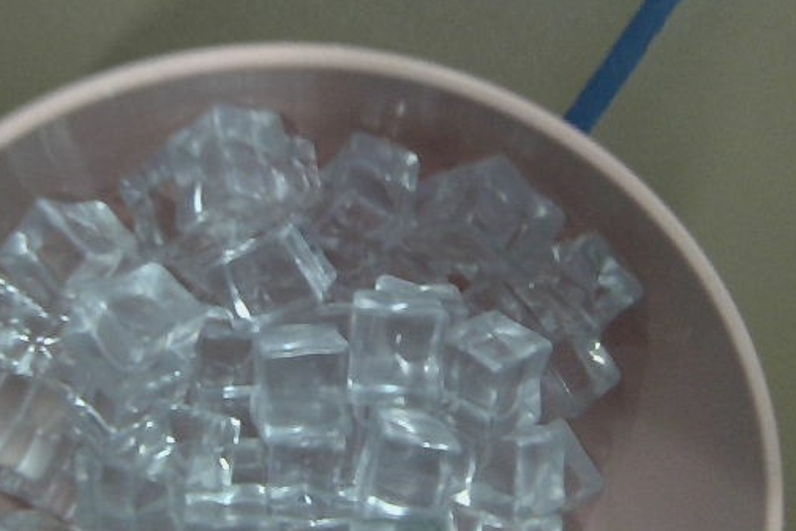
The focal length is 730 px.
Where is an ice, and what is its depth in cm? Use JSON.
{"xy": [300, 359], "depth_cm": 17.4}
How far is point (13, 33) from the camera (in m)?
0.218
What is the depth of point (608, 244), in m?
0.164
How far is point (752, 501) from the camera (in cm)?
15.3
